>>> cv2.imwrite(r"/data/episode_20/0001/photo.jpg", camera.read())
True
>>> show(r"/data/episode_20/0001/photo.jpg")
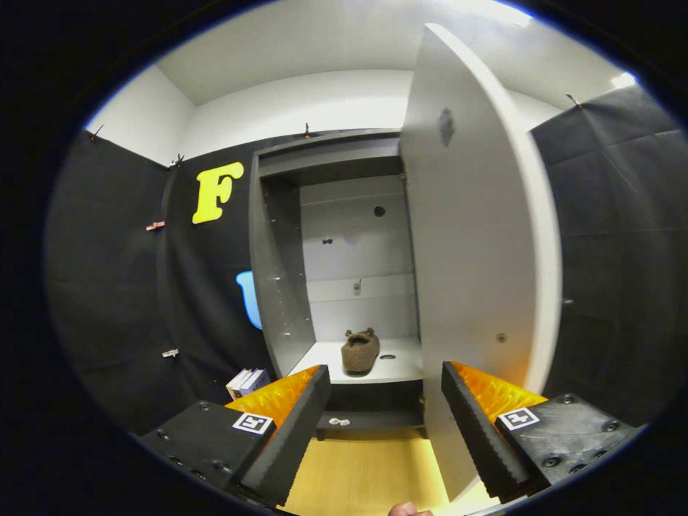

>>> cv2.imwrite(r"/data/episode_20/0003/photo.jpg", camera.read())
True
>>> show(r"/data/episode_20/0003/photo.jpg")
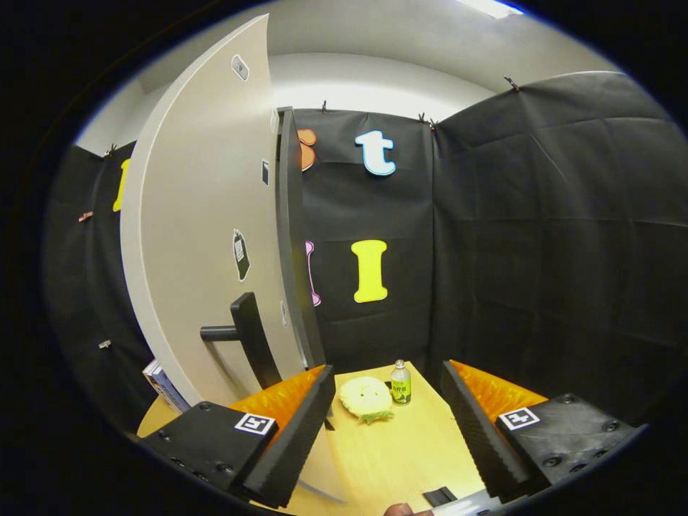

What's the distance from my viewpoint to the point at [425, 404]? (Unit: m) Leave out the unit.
0.560
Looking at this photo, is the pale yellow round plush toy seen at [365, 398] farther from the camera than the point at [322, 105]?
No
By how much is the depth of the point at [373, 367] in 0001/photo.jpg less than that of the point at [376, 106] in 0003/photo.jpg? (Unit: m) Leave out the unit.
0.442
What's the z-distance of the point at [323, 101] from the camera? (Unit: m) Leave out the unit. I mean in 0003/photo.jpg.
0.916
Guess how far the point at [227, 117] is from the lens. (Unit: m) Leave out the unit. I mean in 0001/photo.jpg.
1.056
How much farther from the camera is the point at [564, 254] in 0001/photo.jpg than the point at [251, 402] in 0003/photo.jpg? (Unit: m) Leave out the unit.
0.564
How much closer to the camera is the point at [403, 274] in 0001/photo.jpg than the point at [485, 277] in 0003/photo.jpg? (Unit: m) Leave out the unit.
0.106
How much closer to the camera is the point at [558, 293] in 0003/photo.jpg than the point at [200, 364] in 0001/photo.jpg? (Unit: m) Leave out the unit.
0.342
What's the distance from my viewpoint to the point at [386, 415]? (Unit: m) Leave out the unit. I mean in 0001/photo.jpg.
0.501
